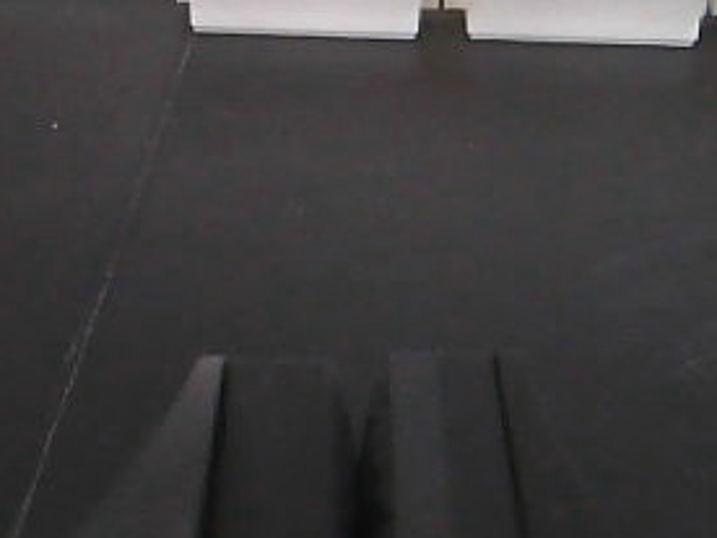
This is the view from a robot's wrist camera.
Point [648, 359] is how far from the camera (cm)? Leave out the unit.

44.1

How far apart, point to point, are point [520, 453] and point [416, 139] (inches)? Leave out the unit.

19.4

